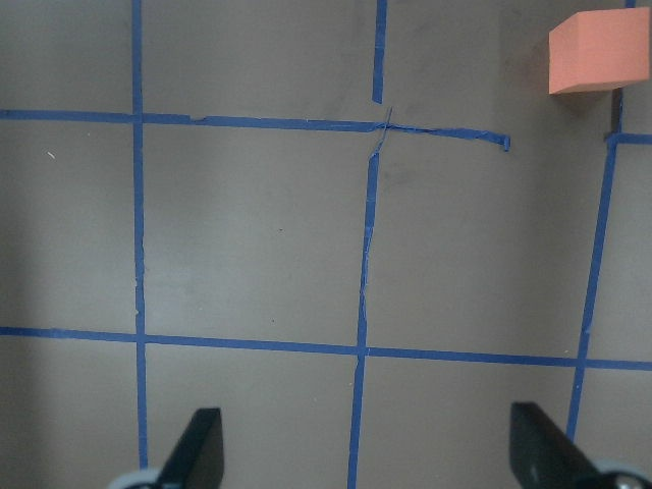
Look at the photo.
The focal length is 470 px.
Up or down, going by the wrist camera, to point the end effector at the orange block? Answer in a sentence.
To face the orange block head-on, the arm should shift in its camera frame up.
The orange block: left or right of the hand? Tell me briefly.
The orange block lies to the gripper's right.
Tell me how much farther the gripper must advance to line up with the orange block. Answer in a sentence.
Along the gripper's pointing direction, the orange block lies ahead of the fingertips by 269 mm.
